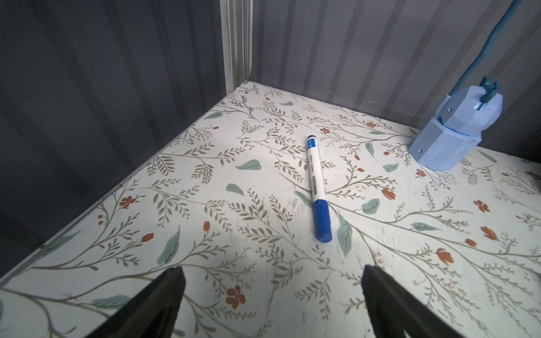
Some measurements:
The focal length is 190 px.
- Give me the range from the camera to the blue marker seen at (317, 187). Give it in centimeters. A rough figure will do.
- 21 centimeters.
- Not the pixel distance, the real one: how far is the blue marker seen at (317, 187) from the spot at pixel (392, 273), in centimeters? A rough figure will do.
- 10 centimeters.
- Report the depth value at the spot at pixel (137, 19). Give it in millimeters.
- 216 millimeters.
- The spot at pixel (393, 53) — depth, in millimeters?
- 325 millimeters.
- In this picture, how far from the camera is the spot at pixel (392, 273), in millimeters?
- 170 millimeters.
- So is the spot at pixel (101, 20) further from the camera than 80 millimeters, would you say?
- Yes.
